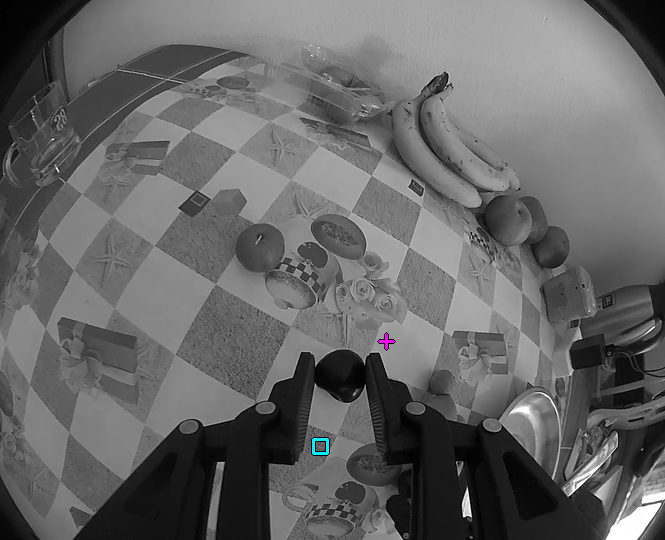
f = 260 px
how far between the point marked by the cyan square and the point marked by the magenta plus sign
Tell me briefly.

Looks like 4 in.

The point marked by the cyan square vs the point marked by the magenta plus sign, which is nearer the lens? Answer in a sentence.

Pretty sure it's the point marked by the cyan square.

